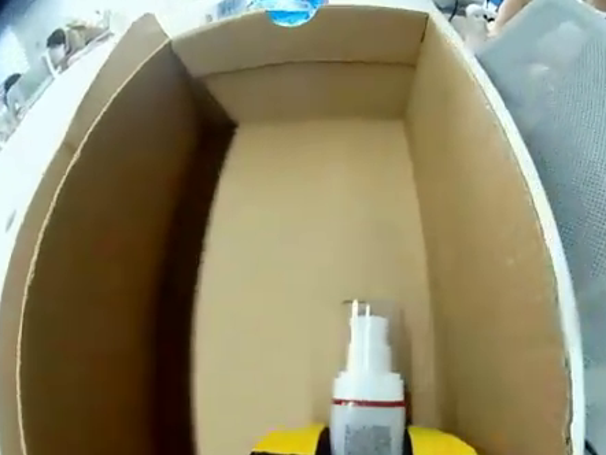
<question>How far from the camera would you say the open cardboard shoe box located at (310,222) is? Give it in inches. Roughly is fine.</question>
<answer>6</answer>
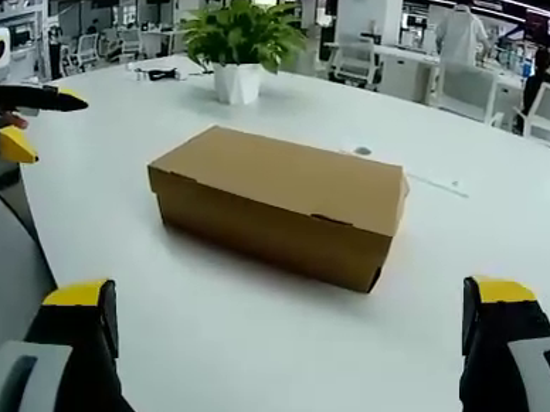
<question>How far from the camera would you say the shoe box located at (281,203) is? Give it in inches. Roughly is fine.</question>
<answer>12</answer>
